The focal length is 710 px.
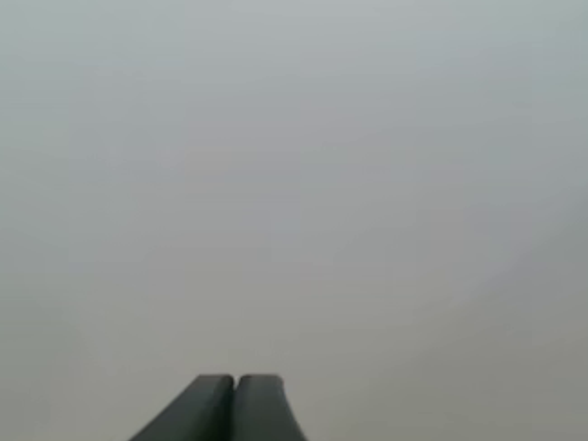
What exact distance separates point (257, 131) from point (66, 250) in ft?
0.50

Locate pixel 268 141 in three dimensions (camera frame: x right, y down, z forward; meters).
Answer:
(-0.017, -0.055, 0.491)

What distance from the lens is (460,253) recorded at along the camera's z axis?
51.9 centimetres

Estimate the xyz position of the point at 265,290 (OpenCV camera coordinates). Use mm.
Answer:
(-20, 49, 503)

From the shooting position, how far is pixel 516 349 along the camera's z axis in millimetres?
533

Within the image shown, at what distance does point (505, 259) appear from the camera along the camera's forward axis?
0.52m

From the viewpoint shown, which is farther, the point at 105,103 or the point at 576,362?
the point at 576,362

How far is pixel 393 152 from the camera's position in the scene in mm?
504

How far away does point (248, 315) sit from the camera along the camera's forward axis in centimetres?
50.3

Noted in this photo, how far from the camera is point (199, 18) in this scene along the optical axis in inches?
18.74

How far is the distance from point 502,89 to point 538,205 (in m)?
0.09

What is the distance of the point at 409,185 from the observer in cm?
50.8

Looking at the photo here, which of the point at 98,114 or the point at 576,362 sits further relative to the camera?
the point at 576,362

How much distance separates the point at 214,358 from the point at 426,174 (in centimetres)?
20.1

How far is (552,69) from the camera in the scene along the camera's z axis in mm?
514

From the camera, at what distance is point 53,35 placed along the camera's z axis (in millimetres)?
464

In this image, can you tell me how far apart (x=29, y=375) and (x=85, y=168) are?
0.15m

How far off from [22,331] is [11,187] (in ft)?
0.33

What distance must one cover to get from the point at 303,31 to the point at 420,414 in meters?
0.29

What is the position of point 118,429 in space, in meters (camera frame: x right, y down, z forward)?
(-0.124, 0.148, 0.499)
